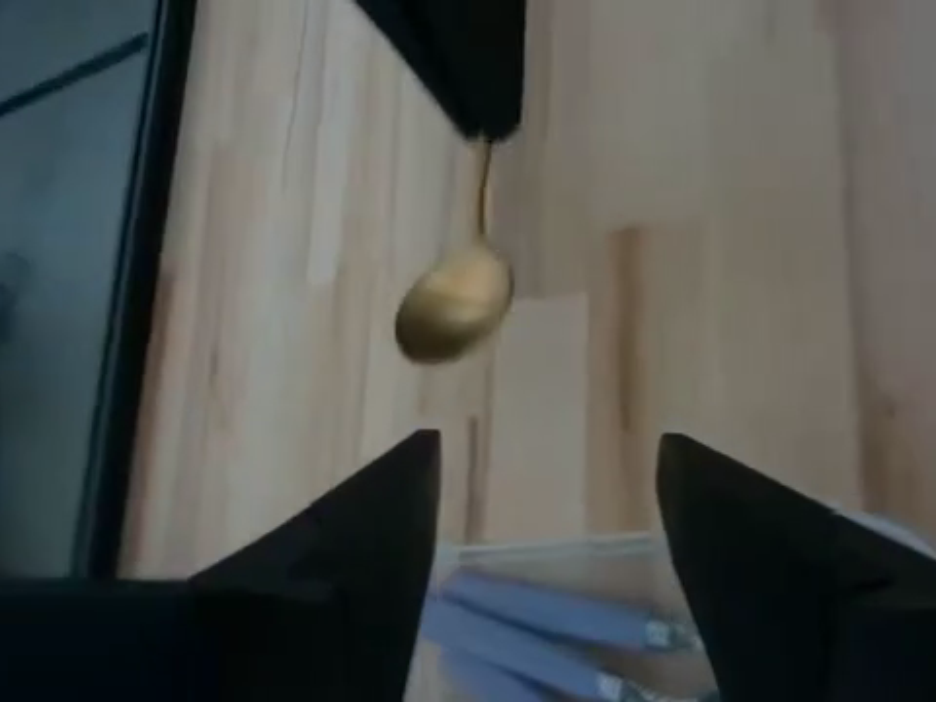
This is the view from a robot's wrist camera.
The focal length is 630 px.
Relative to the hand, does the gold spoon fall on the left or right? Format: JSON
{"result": "left"}
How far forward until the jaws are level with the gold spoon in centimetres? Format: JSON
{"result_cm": 7.3}
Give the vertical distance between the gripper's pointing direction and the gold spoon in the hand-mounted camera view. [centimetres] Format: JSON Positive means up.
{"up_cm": 1.0}
